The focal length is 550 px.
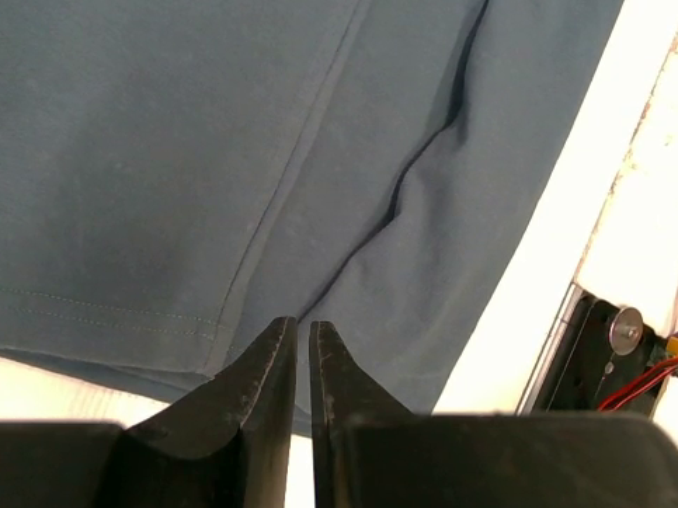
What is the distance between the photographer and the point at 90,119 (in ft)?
0.630

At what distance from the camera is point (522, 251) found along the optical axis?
29.4cm

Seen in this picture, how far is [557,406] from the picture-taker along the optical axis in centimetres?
32.9

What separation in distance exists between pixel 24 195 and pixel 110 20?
0.068 meters

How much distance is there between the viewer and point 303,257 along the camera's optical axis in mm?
237

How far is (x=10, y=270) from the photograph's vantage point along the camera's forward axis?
18.7 cm

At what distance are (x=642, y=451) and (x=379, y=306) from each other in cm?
22.1

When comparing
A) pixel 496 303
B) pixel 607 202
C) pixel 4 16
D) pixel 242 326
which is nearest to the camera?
pixel 4 16

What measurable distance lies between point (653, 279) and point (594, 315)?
54mm

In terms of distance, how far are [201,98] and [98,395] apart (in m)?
0.120

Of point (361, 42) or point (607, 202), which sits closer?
point (361, 42)

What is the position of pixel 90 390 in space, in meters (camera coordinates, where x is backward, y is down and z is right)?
(-0.205, 0.052, -0.095)

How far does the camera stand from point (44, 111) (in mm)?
185

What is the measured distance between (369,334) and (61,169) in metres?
0.145

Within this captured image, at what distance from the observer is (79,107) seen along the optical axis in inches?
7.47

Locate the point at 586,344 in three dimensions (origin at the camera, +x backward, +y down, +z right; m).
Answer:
(-0.333, 0.055, 0.150)

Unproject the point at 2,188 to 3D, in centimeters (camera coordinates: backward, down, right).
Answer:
(-18.3, -2.2, -11.5)

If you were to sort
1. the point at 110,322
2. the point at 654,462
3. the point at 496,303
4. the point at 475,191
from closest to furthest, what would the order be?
the point at 654,462
the point at 110,322
the point at 475,191
the point at 496,303

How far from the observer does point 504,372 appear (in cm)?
30.1

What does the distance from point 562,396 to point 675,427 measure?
121 millimetres

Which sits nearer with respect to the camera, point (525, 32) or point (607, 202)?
point (525, 32)

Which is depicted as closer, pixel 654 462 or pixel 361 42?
pixel 654 462

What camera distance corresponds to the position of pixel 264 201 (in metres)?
0.225
